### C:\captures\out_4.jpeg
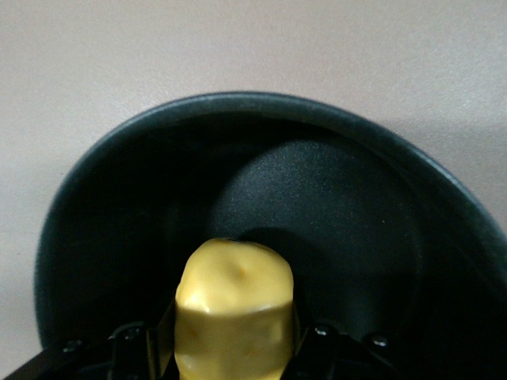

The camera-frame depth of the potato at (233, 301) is 5 inches.
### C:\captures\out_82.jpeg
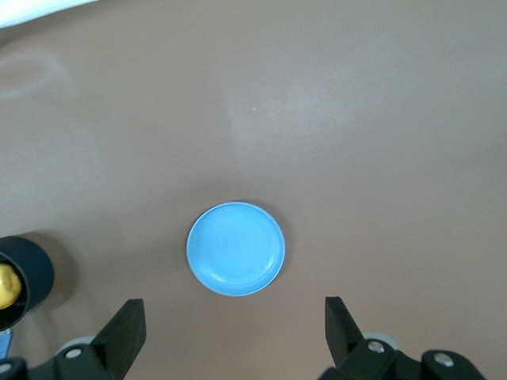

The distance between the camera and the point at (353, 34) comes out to 23 inches.
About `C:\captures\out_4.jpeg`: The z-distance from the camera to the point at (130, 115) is 8 inches.
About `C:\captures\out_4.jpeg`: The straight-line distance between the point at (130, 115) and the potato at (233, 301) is 5 inches.
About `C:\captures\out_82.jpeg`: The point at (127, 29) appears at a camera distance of 23 inches.
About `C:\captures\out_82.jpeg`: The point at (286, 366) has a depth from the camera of 27 inches.
